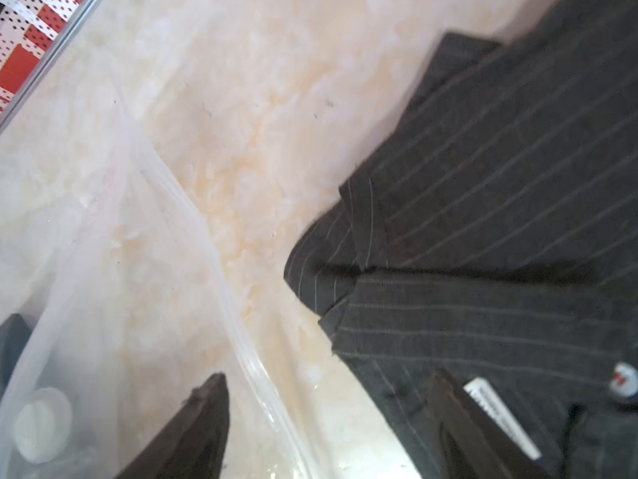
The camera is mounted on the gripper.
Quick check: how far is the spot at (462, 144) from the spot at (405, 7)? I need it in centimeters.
8.8cm
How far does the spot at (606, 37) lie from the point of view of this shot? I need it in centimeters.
11.7cm
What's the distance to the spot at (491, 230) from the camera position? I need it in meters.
0.137m
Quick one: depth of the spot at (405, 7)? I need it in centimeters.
16.4cm
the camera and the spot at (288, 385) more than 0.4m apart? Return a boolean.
false
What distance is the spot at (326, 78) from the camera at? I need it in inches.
7.2in
